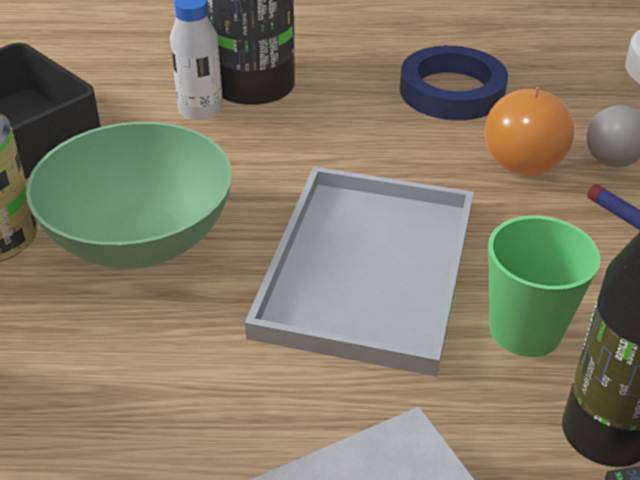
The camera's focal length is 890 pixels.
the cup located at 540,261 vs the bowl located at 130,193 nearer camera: cup
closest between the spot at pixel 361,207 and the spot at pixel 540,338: spot at pixel 540,338
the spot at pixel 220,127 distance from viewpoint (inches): 34.6
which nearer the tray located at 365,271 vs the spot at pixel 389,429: spot at pixel 389,429
